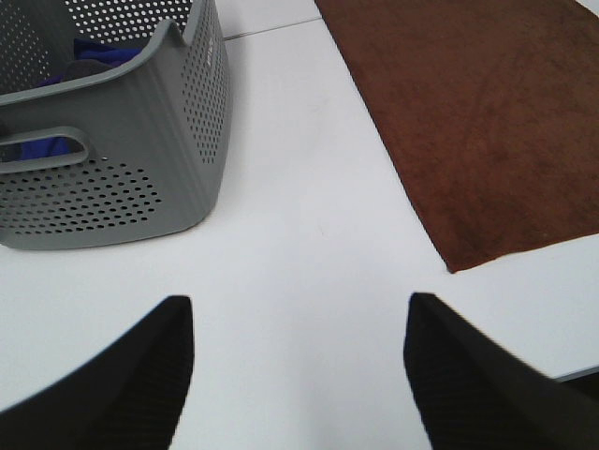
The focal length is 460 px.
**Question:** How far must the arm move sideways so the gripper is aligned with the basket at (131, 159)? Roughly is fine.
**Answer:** Looks like 0.13 m left.

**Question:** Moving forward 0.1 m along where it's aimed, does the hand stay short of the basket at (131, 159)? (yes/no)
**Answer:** Yes

